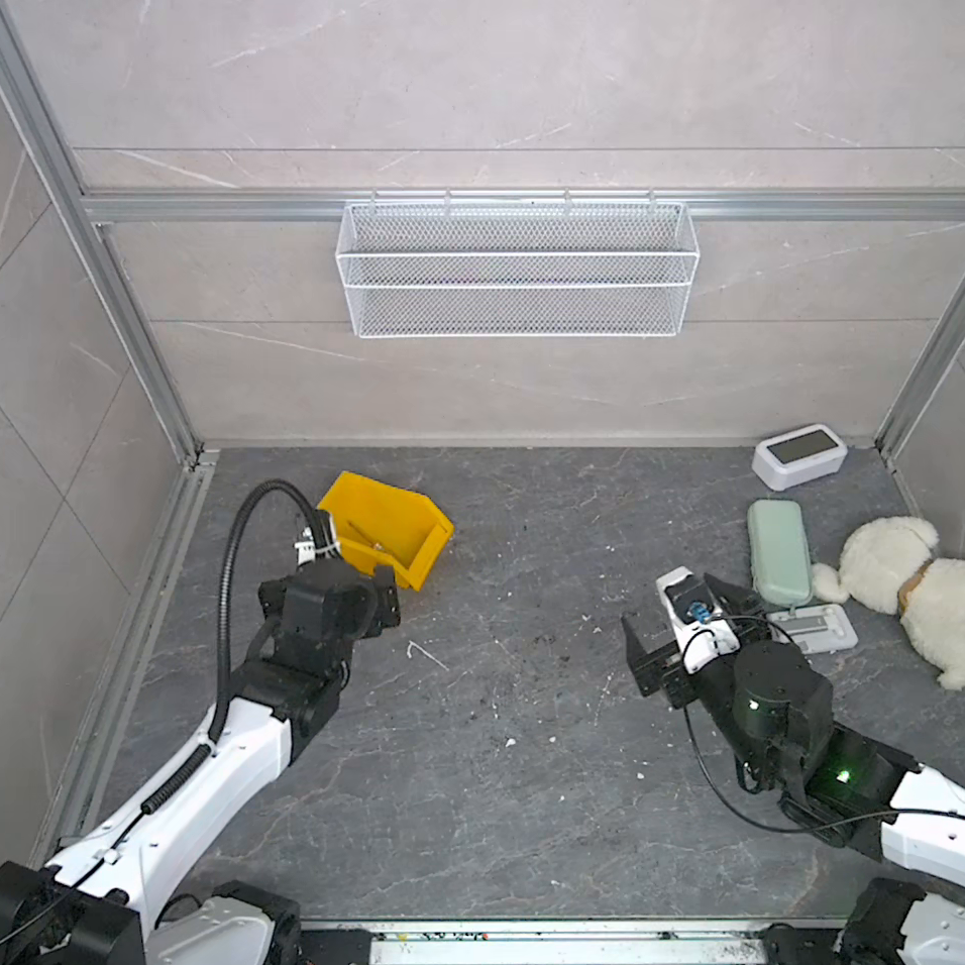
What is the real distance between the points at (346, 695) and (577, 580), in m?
0.357
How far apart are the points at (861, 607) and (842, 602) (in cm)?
2.7
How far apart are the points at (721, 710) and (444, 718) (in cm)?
40.1
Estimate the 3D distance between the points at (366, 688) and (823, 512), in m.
0.742
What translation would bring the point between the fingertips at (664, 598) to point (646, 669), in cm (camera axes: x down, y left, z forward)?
5.9, 3.3, -7.3
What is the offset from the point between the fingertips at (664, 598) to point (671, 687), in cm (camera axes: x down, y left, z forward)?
7.4, 1.1, -8.0
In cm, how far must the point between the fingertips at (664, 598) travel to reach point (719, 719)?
15.0
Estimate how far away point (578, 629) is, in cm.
100.9
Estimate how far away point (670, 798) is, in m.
0.868
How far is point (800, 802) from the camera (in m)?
0.574
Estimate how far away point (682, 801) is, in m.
0.859
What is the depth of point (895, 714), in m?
0.938
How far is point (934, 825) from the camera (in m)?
0.522
